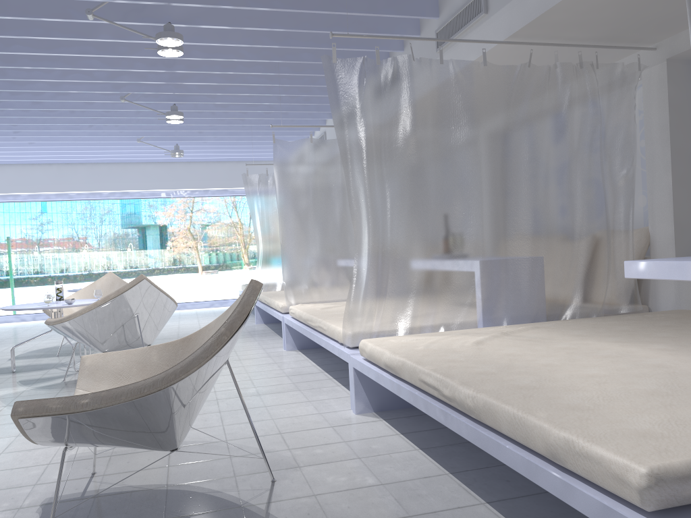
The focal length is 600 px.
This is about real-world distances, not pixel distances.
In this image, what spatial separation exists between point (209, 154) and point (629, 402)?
8453 mm

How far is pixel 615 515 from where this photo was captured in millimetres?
1201

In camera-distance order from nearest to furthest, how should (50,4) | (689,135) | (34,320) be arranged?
(689,135) → (50,4) → (34,320)

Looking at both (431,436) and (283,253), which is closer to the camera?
(431,436)

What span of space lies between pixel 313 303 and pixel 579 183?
2.43 meters

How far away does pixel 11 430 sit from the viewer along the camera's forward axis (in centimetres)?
312

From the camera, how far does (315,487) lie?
215cm

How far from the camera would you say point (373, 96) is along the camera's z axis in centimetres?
317

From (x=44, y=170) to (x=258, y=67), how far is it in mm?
5649

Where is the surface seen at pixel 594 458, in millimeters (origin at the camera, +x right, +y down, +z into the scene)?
(530, 425, 1272)

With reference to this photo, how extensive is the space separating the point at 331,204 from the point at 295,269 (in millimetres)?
668

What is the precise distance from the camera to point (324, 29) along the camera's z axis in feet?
14.3

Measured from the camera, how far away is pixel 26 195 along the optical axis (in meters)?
9.40

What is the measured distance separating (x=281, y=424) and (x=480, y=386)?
1.39 meters

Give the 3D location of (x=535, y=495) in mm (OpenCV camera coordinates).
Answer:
(631, 786, 1988)

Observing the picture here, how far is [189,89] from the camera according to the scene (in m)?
5.81

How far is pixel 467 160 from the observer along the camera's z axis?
3279 millimetres

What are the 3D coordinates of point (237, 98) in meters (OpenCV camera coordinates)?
(-1.14, -1.68, 6.28)

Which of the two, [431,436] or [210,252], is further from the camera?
[210,252]

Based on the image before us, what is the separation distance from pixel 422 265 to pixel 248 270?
355 inches

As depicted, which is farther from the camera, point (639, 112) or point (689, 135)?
point (639, 112)

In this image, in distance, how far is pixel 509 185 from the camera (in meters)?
3.41

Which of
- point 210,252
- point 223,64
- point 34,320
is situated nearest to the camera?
point 223,64
